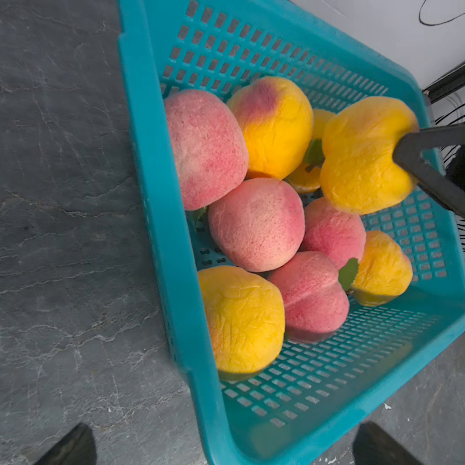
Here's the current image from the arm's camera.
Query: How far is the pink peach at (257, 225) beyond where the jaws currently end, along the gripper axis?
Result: roughly 141mm
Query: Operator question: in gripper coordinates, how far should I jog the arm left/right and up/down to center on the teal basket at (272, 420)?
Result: right 26mm, down 54mm
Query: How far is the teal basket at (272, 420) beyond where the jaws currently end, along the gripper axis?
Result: roughly 47mm
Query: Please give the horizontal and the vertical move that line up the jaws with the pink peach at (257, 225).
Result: right 24mm, up 17mm
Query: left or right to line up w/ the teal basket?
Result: right
